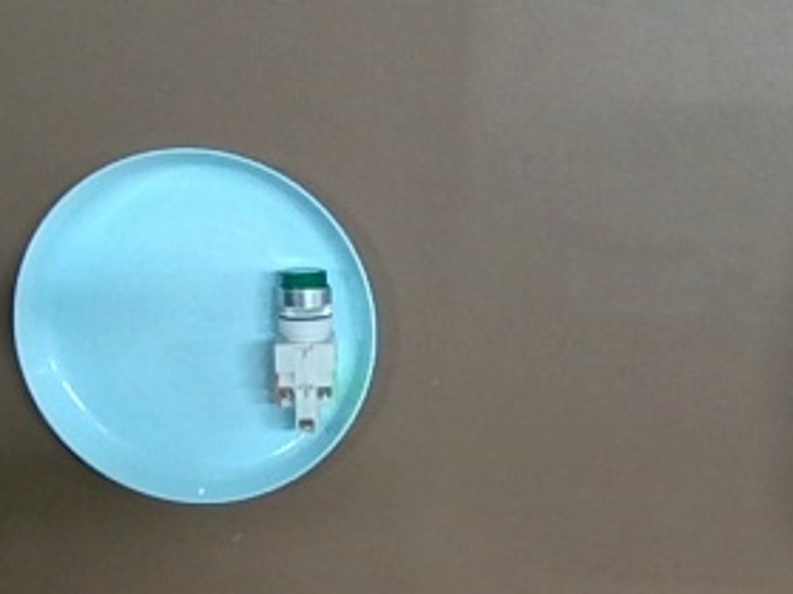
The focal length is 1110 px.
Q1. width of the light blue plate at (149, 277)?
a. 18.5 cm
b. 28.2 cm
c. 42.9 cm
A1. a

